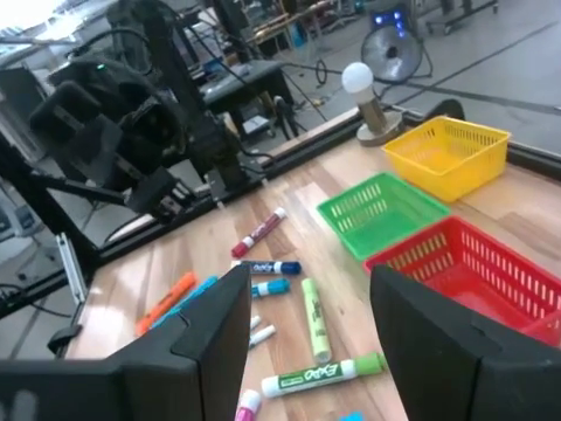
1. Guess how far the point at <130, 186> is from the lens. [cm]
40.3cm.
2. I want the depth gap: how far behind the point at <217, 356> is the point at <258, 222>? [cm]
62.1cm.
3. Depth of the point at <8, 80> from the viewer? [cm]
360.7cm.
4. What's the distance to the point at <230, 288> from the camera position? [cm]
8.8cm.
5. From where this photo was taken, how far away is the point at <346, 356>? [cm]
38.0cm.
6. How far is the point at <270, 267> from me, looking through this camera? [cm]
53.3cm.
7. Let me check the distance from the point at <130, 186> to the point at <217, 356>. [cm]
37.1cm.
